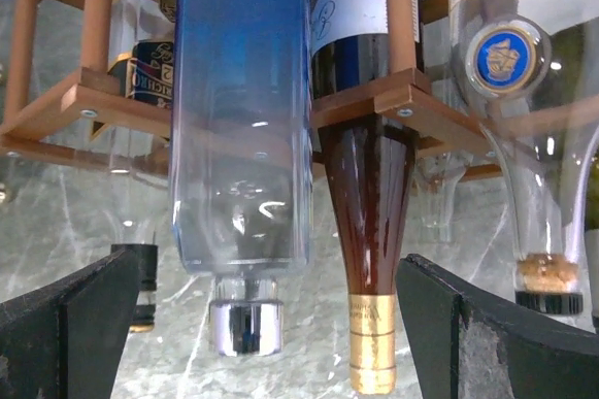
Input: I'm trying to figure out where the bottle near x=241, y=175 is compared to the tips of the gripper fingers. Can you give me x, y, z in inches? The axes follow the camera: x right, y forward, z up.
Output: (-0.5, 1.6, 1.3)
